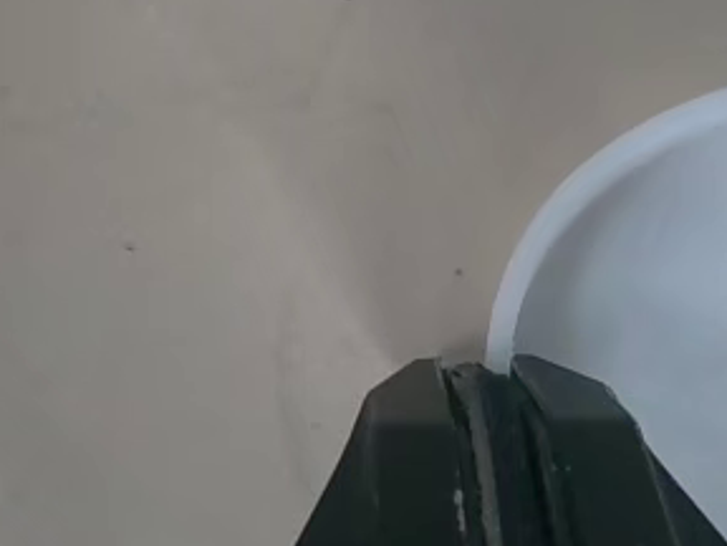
Q: I'm checking: the spot at <642, 3> further than 0.15 meters from the camera?
A: no
Q: I'm checking: the spot at <289, 145> further than 0.2 meters from the camera?
A: no
Q: I'm checking: the spot at <135, 77> further than 0.05 meters from the camera?
A: yes
